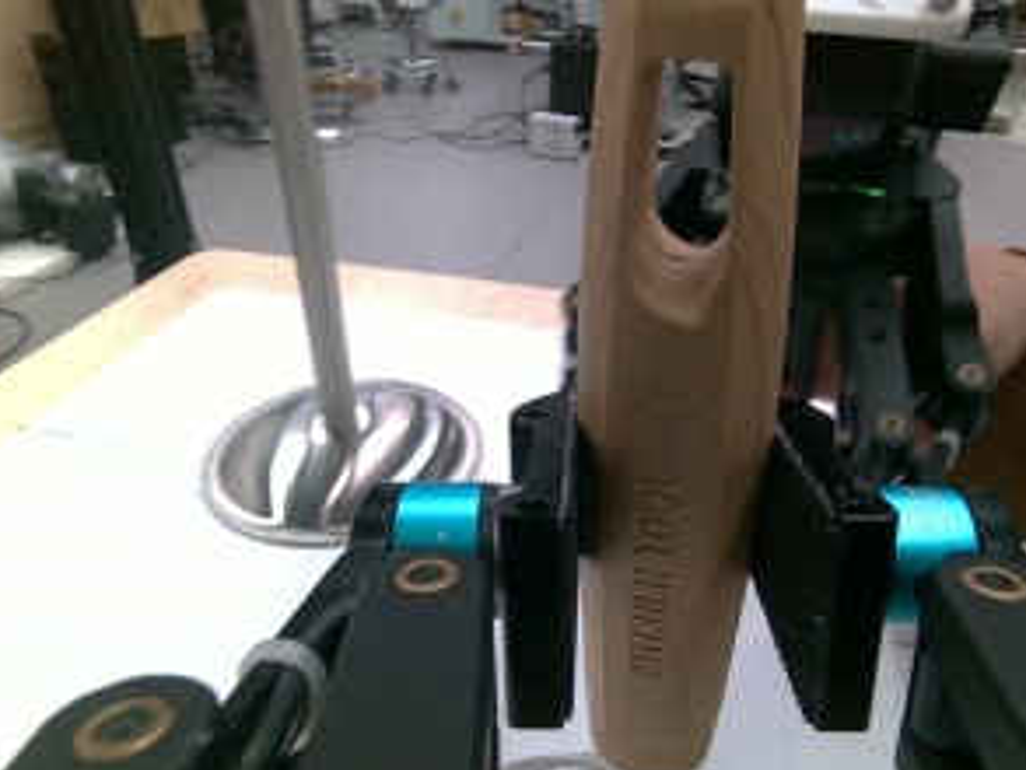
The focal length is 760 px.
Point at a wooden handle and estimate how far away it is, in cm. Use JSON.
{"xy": [681, 302], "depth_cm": 8.4}
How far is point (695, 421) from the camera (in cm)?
8.8
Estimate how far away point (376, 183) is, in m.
2.591
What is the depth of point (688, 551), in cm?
9.4
